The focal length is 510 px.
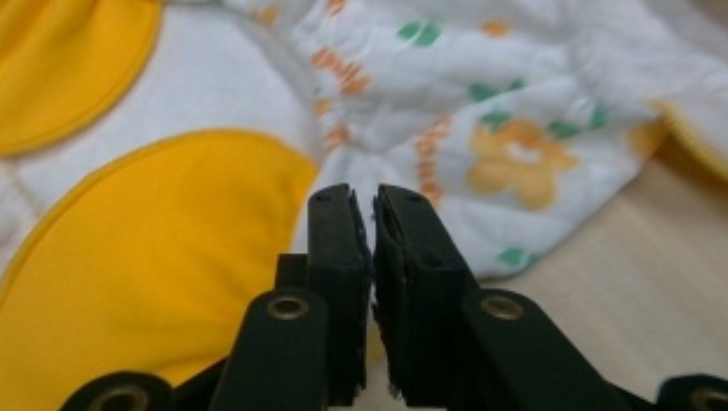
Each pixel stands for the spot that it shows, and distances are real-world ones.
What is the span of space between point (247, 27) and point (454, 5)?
0.210ft

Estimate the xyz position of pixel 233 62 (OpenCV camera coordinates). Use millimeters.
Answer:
(-40, -44, 153)

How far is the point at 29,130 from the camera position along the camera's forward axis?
134 mm

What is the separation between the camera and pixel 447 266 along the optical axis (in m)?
0.073

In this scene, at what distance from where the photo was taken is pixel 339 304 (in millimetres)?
75

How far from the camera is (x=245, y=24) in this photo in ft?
0.524

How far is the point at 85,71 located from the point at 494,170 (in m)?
0.125

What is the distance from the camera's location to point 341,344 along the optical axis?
0.076 metres

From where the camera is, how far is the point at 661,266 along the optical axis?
0.466 ft

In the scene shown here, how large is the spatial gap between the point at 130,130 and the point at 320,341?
0.346 ft

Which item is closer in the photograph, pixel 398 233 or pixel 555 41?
pixel 398 233

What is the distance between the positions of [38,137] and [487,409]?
133 millimetres

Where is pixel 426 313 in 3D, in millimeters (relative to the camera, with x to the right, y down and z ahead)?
(8, 15, 72)

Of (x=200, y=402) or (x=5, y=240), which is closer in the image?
(x=200, y=402)

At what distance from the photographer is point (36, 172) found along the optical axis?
128mm

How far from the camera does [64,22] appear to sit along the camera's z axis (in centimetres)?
15.8

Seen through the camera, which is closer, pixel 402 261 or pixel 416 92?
pixel 402 261
